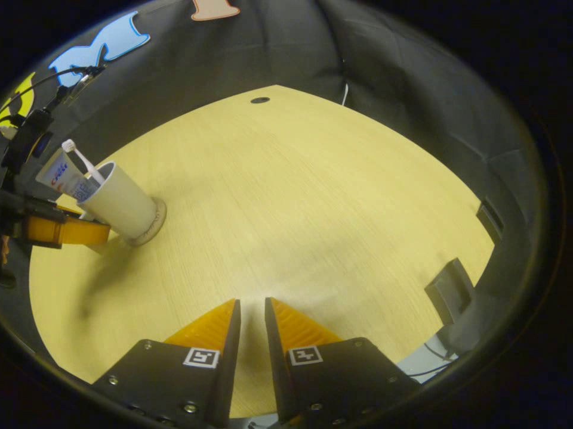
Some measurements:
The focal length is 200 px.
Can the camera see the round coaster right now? Yes
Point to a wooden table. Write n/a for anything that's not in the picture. <317, 208>
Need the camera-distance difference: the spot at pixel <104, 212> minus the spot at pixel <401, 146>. Approximately -137 mm.
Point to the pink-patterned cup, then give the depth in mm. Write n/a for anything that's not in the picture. n/a
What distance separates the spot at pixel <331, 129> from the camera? It's 327 mm away.
